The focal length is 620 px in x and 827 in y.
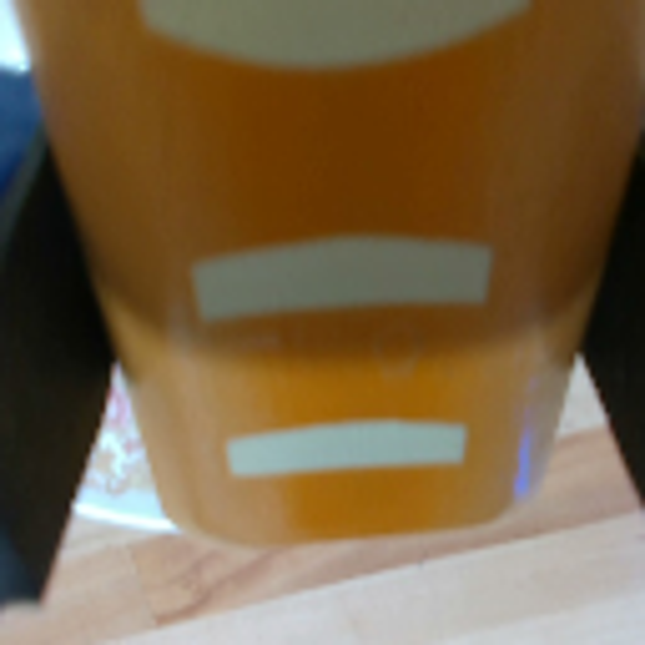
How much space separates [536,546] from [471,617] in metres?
0.037

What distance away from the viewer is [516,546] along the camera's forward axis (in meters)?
0.240

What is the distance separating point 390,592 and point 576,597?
7.7 centimetres

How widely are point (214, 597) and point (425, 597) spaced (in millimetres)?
83

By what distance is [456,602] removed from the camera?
0.251m

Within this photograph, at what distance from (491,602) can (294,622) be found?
3.12 inches

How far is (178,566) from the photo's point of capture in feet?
0.761

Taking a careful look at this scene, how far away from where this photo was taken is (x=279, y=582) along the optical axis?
0.239 metres

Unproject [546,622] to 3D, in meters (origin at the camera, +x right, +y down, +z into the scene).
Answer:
(0.093, 0.094, 0.261)

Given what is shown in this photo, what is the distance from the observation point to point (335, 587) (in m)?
0.243

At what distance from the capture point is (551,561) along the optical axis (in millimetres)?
245

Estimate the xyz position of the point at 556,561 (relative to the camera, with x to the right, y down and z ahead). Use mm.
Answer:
(91, 71, 245)

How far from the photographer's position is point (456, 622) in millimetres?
256

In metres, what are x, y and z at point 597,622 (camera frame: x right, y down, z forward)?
(0.115, 0.095, 0.263)

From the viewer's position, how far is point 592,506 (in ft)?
0.767

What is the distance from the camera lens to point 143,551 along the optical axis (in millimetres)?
227
